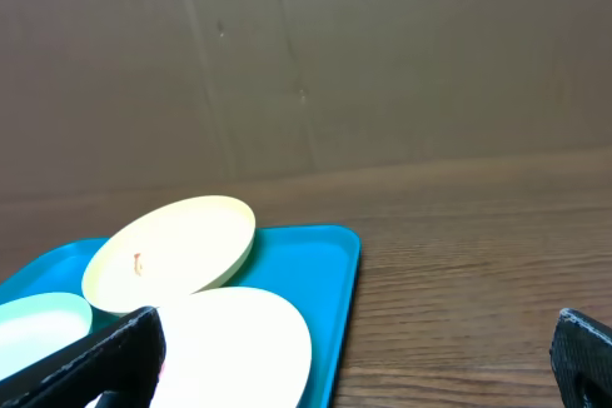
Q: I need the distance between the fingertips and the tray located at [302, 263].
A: Roughly 34.5 cm.
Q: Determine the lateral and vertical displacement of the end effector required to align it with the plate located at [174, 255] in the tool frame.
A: It's 21.1 cm left and 20.1 cm down.
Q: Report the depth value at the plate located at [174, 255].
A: It's about 46.6 cm away.
